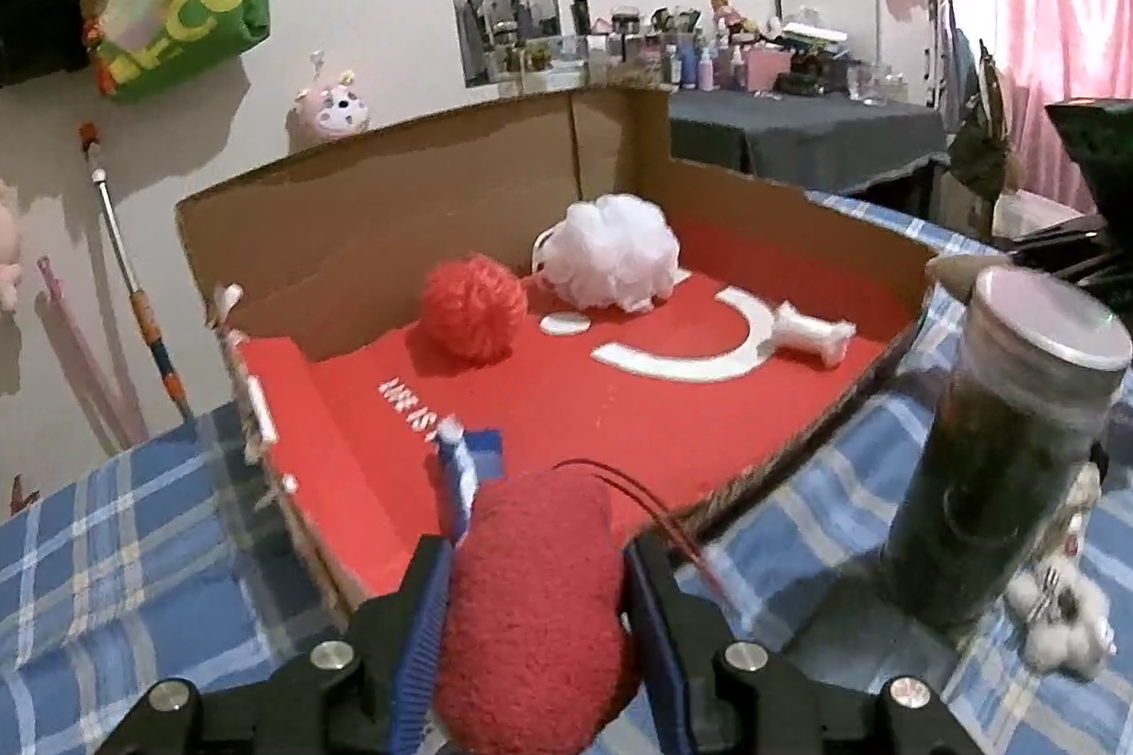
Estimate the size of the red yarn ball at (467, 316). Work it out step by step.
True span ≈ 5.9 cm
Endpoints: (452, 354), (492, 260)
Apparent span = √((492 − 452)² + (354 − 260)²) = 102 px
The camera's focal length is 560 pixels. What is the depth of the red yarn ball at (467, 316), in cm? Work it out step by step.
Distance = focal length × true span ÷ apparent span = 560 × 5.9 ÷ 102 = 32.4 cm
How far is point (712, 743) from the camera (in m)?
0.065
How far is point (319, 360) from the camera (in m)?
0.357
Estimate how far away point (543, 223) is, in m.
0.417
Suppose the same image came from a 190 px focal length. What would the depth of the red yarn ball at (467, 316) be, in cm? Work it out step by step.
Distance = focal length × true span ÷ apparent span = 190 × 5.9 ÷ 102 = 11.0 cm
